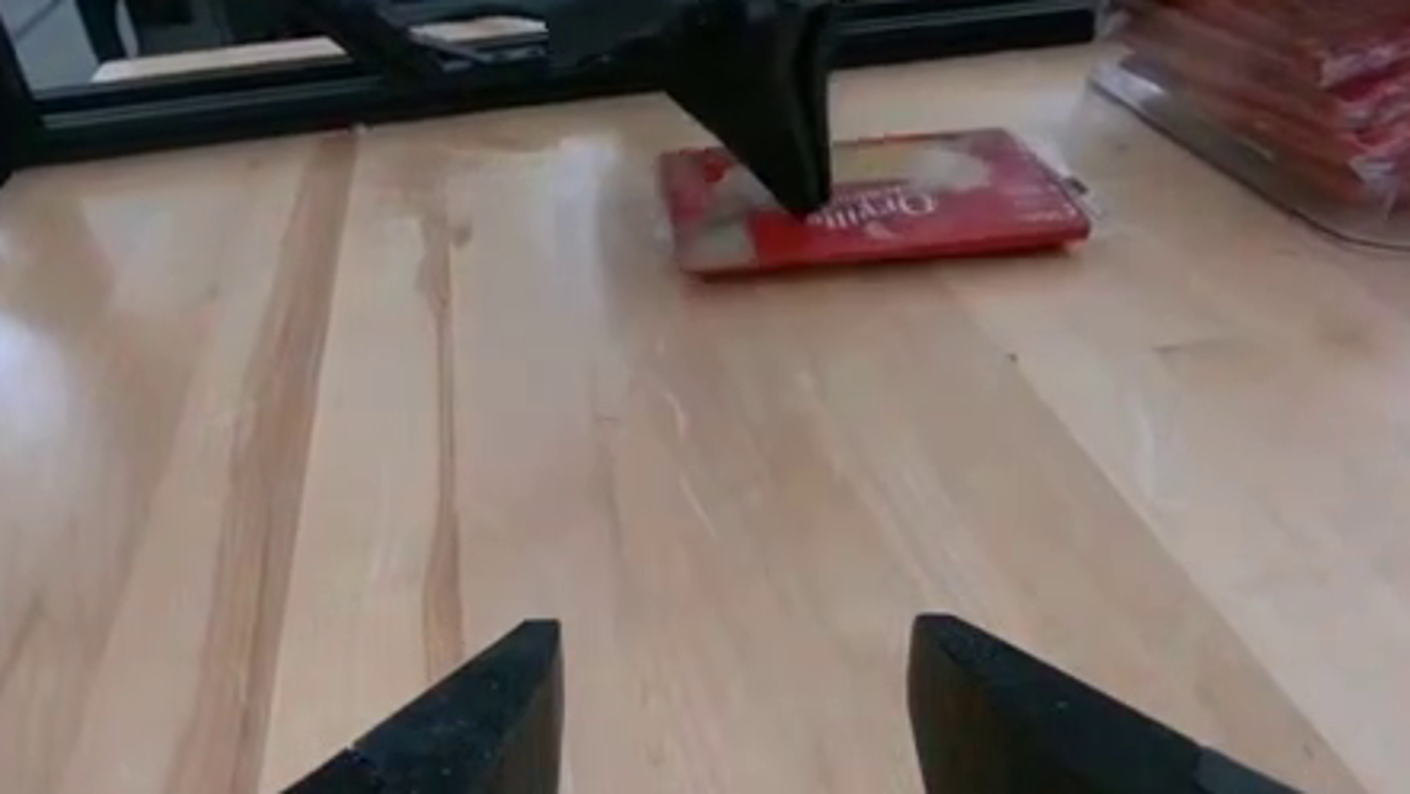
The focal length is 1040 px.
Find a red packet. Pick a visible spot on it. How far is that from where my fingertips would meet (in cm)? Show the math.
Where the fingertips would meet: pixel (737, 658), depth ≈ 10.9 cm
Red packet: pixel (952, 192), depth ≈ 41.9 cm
Ahead = object depth − fingertip depth = 41.9 − 10.9 = 31.0 cm
Right of the fingertips ≈ 11.7 cm
Down from the fingertips ≈ -13.6 cm
Total distance = √(ahead² + right² + down²) = √(31.0² + 11.7² + (-13.6)²) = 35.8 cm
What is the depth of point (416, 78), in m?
0.55
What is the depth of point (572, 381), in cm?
35.2
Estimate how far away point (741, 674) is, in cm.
24.8
